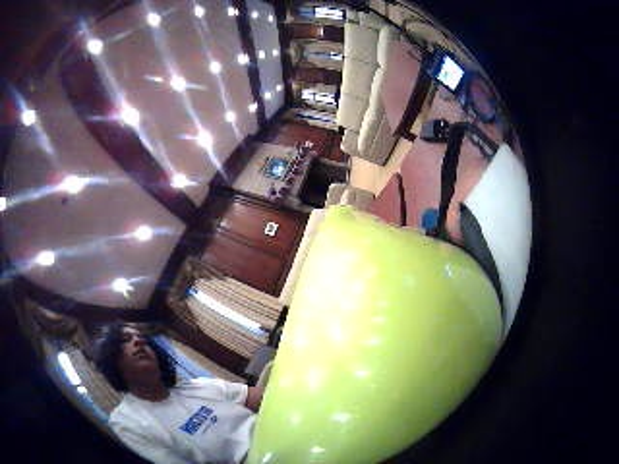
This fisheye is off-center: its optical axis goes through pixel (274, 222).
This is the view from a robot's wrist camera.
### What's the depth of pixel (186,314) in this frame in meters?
3.15

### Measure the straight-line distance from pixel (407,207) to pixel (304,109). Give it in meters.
7.33

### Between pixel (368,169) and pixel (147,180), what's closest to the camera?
pixel (368,169)

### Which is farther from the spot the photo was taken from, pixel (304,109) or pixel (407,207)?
pixel (304,109)

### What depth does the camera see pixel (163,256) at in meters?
3.55

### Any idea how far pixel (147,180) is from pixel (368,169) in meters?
4.52

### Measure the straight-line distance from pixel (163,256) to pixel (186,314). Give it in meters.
1.72

